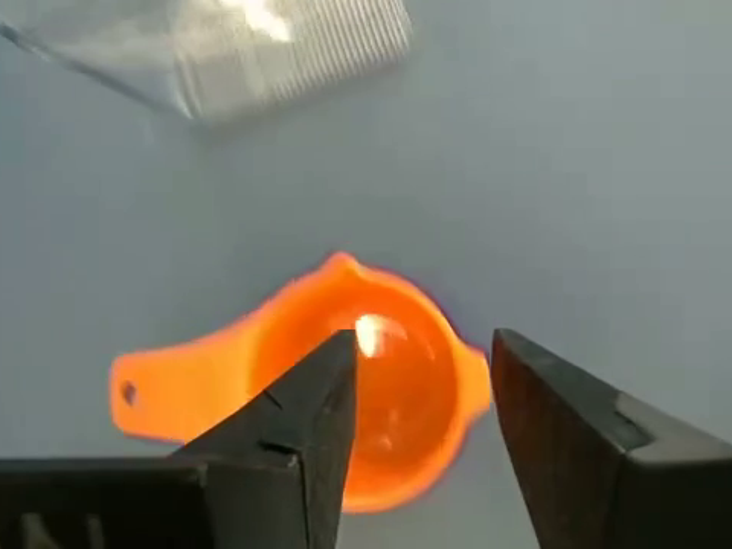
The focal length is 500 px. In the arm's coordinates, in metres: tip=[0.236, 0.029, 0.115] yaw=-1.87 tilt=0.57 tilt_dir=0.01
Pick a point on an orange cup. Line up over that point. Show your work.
Orange cup: at (377, 380)
Where the gripper would land: (458, 362)
Gap right in the image ~ -0.029 m
Gap up in the image ~ -0.007 m
Image right, in the arm's axes = (cos(yaw), sin(yaw)) = (cos(-1.87), sin(-1.87)) = (-0.295, -0.956)
Image up, in the arm's axes = (-sin(yaw), cos(yaw)) = (0.956, -0.295)
Move = gap right * image right + gap up * image up = -0.029 * (-0.295, -0.956) + (-0.007) * (0.956, -0.295) = (0.002, 0.030) m
New position = tip + move = (0.236, 0.029) + (0.002, 0.030) = (0.238, 0.059) m
Length of the move = sqrt(0.002**2 + 0.030**2) = 0.030 m
Lined up before moving (within 0.02 m)? 0.030 >= 0.02, so no
